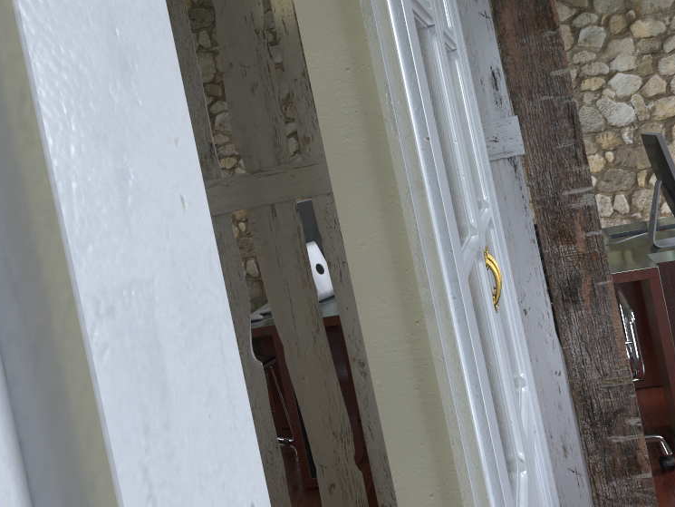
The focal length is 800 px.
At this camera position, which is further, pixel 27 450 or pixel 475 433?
pixel 475 433

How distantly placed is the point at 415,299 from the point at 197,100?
1824mm

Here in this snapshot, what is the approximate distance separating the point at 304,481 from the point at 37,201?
3546mm

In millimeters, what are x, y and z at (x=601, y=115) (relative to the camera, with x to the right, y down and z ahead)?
(1654, -867, 5069)

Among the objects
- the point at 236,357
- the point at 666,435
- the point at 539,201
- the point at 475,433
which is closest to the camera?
the point at 236,357

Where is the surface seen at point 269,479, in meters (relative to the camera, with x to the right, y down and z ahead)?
(-0.23, 0.76, 2.79)

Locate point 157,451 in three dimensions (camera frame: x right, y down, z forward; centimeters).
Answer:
(-5, 5, 23)

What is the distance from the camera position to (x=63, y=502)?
21 cm

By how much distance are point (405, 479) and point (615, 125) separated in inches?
177

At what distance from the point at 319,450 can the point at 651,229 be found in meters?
1.80

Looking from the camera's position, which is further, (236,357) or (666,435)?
(666,435)

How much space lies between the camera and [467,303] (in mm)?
1030

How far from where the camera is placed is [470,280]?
1.39 meters

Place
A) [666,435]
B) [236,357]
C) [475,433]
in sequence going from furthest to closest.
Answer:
[666,435], [475,433], [236,357]

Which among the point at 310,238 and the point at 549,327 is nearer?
the point at 549,327

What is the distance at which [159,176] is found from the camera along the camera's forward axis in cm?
25

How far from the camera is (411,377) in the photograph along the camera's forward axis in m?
1.02

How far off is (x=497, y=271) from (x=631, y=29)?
3.90m

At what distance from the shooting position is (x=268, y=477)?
2.79 metres

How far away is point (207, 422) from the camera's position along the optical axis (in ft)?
0.85

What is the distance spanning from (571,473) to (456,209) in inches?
58.1

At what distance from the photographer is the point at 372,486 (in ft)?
11.5

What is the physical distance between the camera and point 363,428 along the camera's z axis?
2.68m
